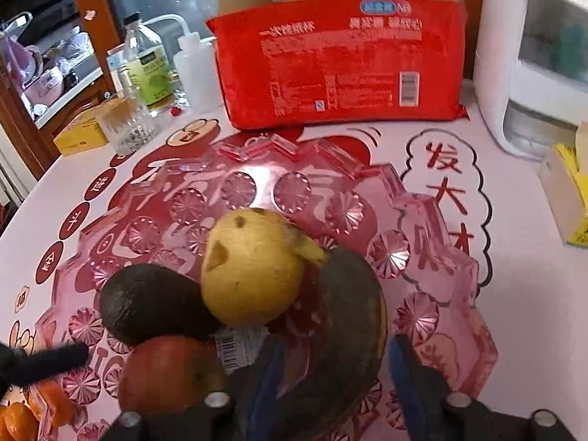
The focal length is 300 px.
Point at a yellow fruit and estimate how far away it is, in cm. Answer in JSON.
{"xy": [253, 264], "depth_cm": 15.6}
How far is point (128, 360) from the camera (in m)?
0.13
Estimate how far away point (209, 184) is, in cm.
21.4
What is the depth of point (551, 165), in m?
0.24
